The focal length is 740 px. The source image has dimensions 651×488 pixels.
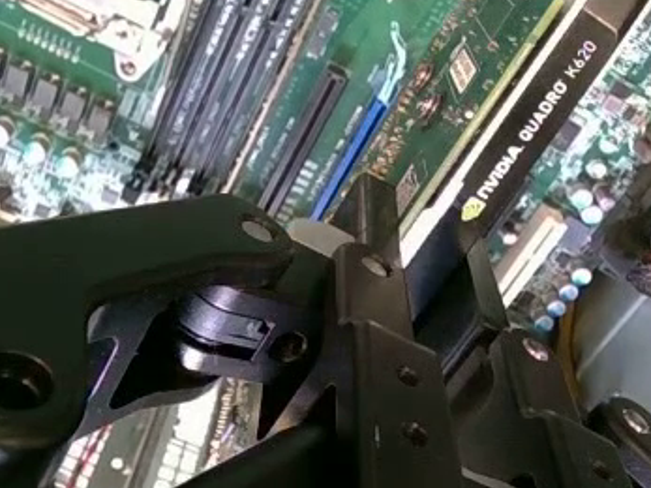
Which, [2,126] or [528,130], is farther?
[2,126]

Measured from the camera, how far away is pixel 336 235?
132mm

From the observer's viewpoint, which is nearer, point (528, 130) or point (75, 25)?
point (528, 130)

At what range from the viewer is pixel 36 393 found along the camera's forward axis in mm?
71

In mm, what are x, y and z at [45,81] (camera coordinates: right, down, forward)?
(-99, -58, 274)

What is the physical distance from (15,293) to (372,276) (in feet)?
0.17

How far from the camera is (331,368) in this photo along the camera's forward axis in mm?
95

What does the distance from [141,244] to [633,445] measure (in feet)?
0.25

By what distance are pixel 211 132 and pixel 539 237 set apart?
132 mm

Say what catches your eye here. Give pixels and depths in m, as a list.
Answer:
- gpu (533, 64): 0.121 m

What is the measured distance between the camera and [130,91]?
28.1 cm

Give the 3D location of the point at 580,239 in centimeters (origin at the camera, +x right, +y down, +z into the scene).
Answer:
(10.4, -0.2, 29.5)

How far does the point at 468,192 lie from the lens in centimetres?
13.1

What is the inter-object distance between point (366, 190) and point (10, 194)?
211 mm

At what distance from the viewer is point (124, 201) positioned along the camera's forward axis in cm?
29.9

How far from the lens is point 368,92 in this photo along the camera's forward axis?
0.28m

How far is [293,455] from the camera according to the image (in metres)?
0.08
